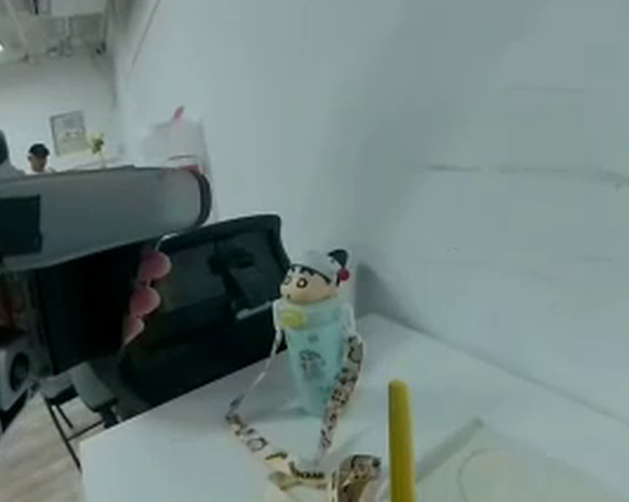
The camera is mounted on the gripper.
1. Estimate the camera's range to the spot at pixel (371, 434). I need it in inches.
approx. 16.3 in
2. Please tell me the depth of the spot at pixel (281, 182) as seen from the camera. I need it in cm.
approx. 105.0 cm
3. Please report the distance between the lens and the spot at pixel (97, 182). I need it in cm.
approx. 12.7 cm
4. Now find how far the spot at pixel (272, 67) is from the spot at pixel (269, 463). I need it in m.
approx. 0.953 m
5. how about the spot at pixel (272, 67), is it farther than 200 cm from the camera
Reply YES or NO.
NO
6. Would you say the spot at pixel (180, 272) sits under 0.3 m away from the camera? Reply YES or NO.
NO
